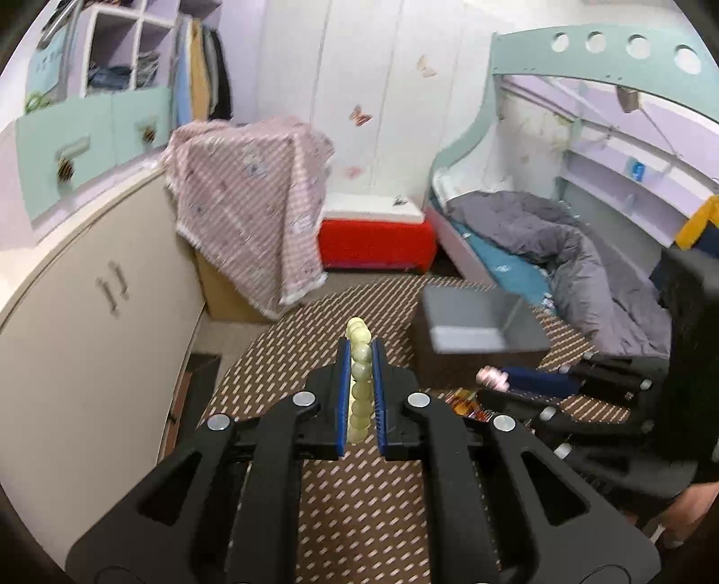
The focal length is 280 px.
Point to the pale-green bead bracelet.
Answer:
(359, 373)

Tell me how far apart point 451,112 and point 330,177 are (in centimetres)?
85.4

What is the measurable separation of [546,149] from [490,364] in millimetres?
2093

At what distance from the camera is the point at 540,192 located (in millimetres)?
1762

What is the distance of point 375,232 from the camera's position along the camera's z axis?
1.452m

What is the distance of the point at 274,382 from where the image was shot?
0.830ft

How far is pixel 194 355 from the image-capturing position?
1008 mm

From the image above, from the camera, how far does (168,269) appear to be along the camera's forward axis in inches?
31.46

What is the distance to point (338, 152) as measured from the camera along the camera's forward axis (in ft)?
4.928

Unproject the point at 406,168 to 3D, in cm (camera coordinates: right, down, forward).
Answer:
(27.9, -67.7, 160.6)

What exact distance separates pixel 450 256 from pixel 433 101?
3.056ft

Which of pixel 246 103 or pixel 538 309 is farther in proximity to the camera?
pixel 246 103

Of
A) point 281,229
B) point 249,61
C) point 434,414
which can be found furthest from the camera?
point 249,61

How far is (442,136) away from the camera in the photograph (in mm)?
1501

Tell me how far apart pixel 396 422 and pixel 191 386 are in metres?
1.140

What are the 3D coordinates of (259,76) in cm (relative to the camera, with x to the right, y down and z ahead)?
(-55.7, -110.1, 114.6)

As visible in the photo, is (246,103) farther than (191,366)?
Yes

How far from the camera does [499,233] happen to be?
1212mm
